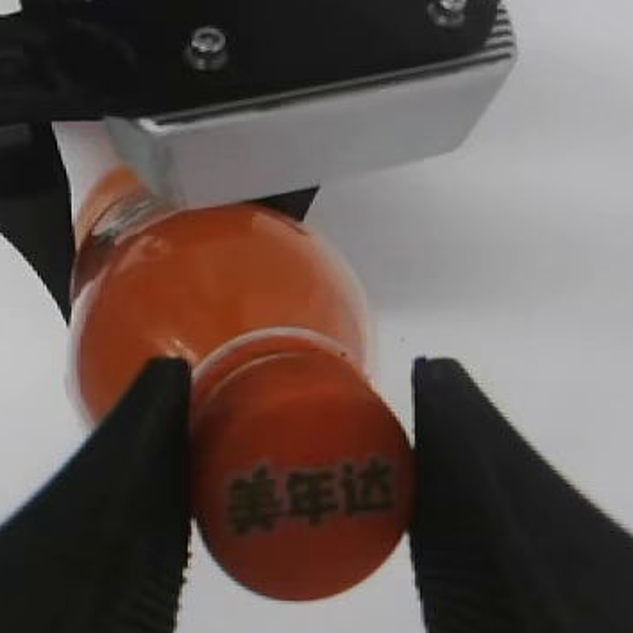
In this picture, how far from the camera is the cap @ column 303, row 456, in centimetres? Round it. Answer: 11 centimetres
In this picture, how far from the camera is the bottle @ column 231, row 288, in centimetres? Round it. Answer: 16 centimetres
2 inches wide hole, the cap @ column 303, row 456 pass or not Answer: yes
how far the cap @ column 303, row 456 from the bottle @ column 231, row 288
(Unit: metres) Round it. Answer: 0.06 metres
